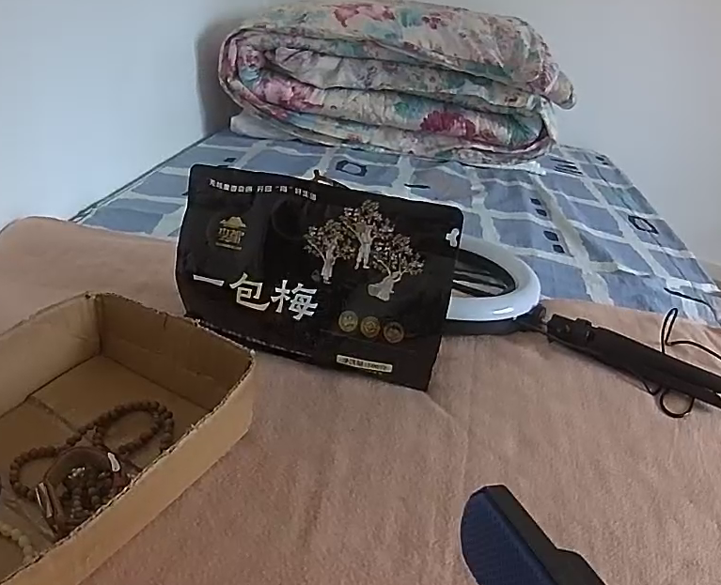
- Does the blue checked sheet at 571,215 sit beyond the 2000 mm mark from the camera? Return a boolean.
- false
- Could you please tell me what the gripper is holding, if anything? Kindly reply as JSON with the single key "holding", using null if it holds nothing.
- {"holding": null}
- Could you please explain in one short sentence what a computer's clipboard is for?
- It temporarily stores copied or cut data so that it can be pasted elsewhere.
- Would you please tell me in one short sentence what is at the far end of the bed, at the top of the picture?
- It is a folded quilt with a floral pattern.
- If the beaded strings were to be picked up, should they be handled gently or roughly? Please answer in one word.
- Gently
